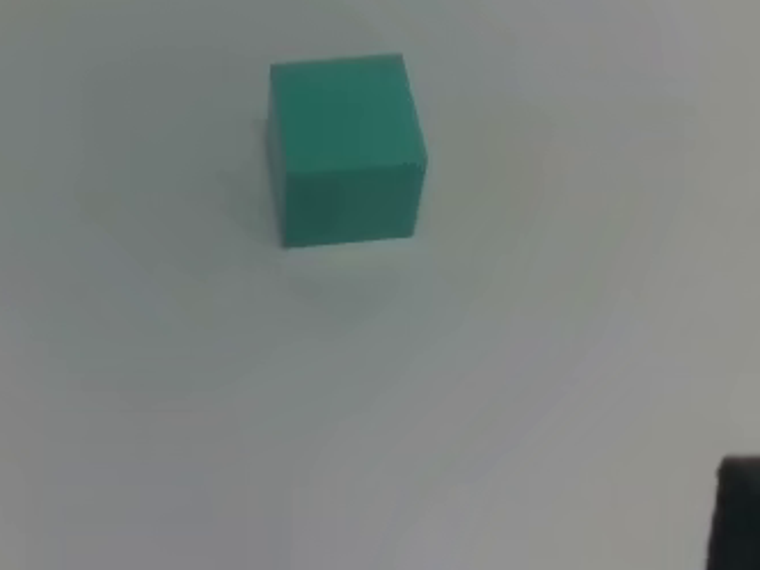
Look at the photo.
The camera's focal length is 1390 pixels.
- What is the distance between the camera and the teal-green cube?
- I'd estimate 39.5 centimeters.
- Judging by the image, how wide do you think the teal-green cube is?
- 4.3 centimeters wide.
